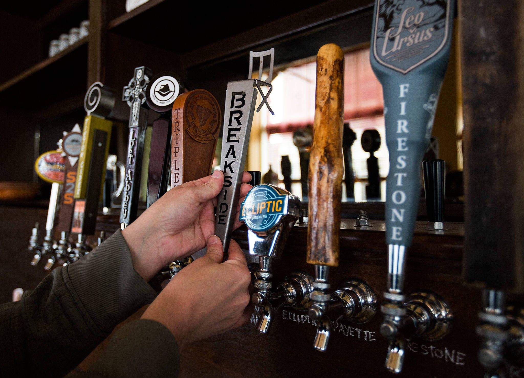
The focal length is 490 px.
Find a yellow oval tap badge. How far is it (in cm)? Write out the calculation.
Pixel: (51, 166)
Edge pixels: (46, 152), (55, 182)
Size in the image = sqrt((55 - 46)^2 + (182 - 152)^2) = 31 px
Physical size ≈ 7.0 cm
Depth = focal length * physical size / size in the image = 490 * 7.0 / 31 = 110.6 cm
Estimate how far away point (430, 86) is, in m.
0.46
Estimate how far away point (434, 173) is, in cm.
58.7
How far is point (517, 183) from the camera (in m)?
0.40
